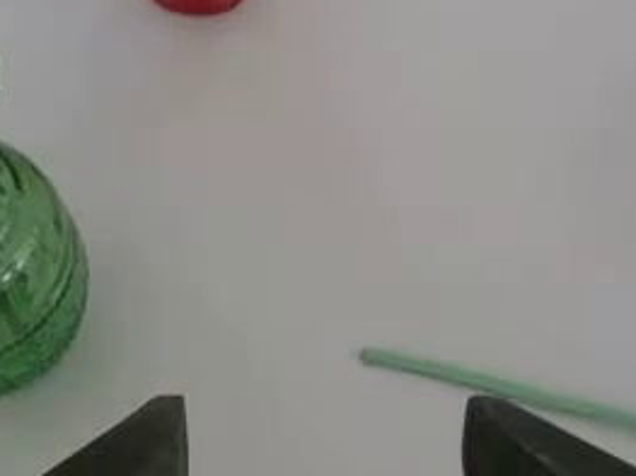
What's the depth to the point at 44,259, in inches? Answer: The point at 44,259 sits about 8.4 in away.
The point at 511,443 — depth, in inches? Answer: Its depth is about 3.5 in.
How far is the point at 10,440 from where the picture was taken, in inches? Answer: Somewhere near 9.8 in.
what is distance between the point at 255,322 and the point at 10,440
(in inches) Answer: About 3.7 in apart.
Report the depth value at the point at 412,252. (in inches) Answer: Its depth is about 12.4 in.
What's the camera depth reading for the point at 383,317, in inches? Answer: Somewhere near 11.8 in.
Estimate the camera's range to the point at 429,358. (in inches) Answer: 11.6 in, roughly.
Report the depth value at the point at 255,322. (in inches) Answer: It's about 11.3 in away.
